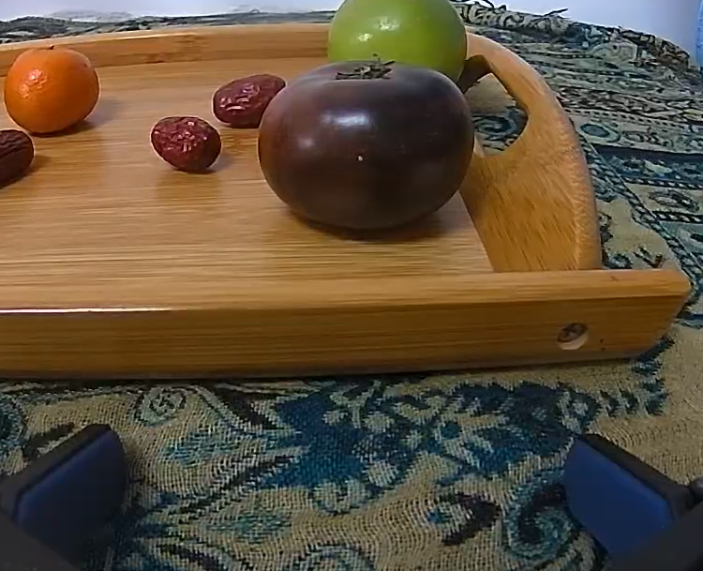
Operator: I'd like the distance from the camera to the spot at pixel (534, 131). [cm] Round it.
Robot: Depth: 22 centimeters.
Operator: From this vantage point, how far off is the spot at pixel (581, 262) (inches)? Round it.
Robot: The camera is 7 inches from the spot at pixel (581, 262).
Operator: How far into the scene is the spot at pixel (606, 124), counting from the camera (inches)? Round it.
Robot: Around 13 inches.
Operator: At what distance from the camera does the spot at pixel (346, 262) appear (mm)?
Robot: Around 201 millimeters.
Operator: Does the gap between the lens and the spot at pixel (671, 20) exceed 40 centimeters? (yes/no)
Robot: Yes.
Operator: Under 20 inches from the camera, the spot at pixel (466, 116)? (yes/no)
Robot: Yes.
